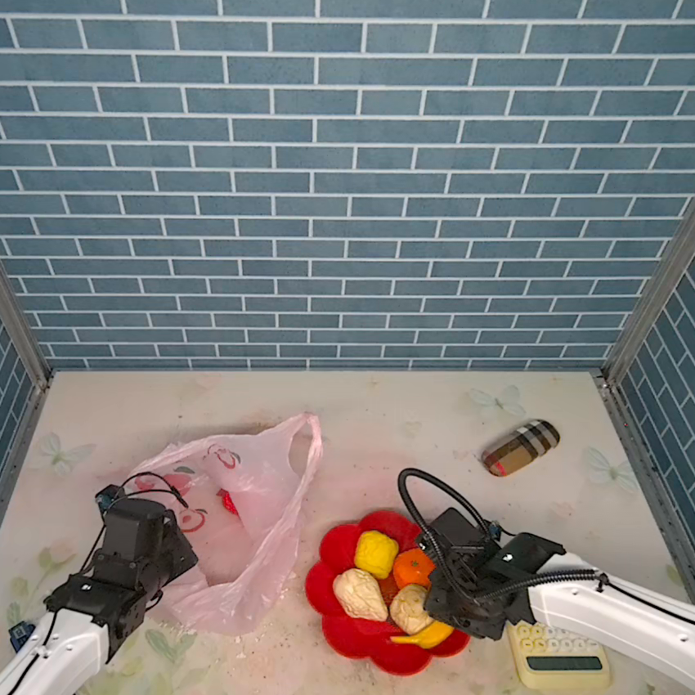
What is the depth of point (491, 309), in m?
1.16
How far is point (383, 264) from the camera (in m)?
1.07
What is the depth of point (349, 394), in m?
1.22
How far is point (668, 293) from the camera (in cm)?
110.1
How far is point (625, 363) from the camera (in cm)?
123.8
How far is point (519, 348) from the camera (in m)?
1.24
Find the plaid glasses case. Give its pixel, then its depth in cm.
(535, 437), 108.8 cm
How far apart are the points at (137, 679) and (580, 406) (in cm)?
95.3
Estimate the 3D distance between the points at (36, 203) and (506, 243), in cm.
79.1
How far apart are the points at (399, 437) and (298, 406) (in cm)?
20.9
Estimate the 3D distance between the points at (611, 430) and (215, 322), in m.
0.80
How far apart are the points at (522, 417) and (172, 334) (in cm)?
70.4
